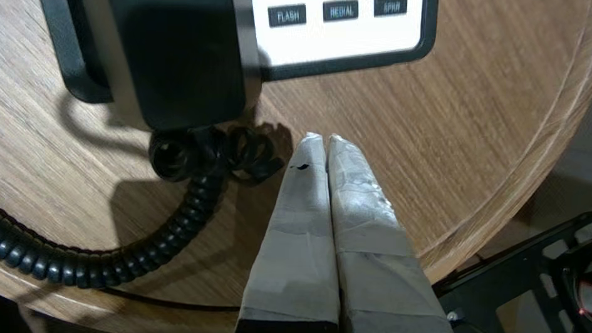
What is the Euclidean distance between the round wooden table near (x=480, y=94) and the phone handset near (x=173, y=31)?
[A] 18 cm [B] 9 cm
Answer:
A
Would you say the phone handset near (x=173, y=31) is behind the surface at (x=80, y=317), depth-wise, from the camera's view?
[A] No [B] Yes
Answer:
A
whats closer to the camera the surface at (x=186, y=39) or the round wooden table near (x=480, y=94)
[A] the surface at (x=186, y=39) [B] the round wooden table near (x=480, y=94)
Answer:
A
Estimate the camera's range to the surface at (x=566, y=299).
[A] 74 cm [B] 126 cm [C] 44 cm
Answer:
C
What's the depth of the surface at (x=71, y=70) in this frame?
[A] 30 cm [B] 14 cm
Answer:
B
